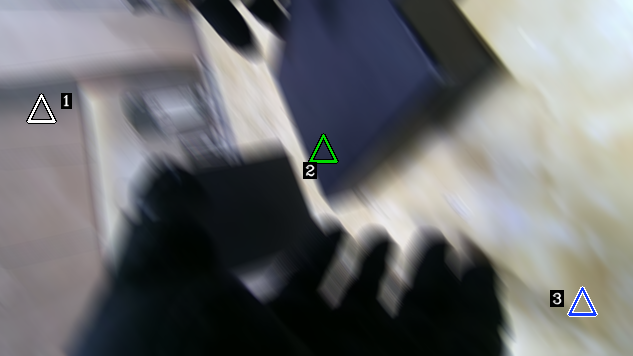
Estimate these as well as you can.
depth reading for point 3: 0.117 m
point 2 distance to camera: 0.220 m
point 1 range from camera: 0.698 m
